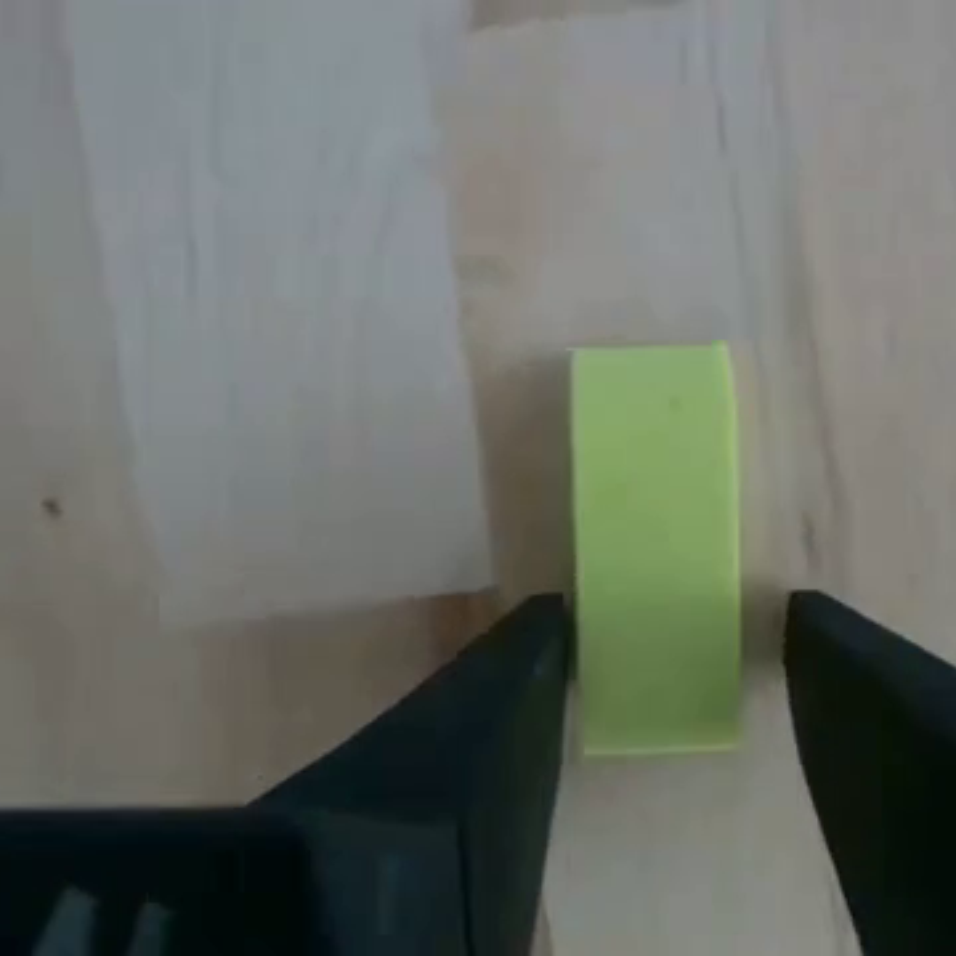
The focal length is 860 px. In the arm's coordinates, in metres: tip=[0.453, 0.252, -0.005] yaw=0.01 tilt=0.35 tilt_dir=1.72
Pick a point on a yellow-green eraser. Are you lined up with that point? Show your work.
Yellow-green eraser: pixel (657, 535)
Spot straight below the gripper: (683, 626)
Offset right in the picture: about -0.004 m
Offset up in the picture: about 0.013 m
Picture right, in the arm's axes = (cos(yaw), sin(yaw)) = (cos(0.01), sin(0.01)) = (1.000, 0.010)
Picture up, in the arm's axes = (-sin(yaw), cos(yaw)) = (-0.010, 1.000)
Move = offset right * picture right + offset up * picture up = -0.004 * (1.000, 0.010) + 0.013 * (-0.010, 1.000) = (-0.004, 0.013) m
Goal = tip + move = (0.453, 0.252) + (-0.004, 0.013) = (0.449, 0.265) m
Length of the move = sqrt((-0.004)^2 + 0.013^2) = 0.014 m
Lined up (within 0.02 m)? 0.014 < 0.02, so yes
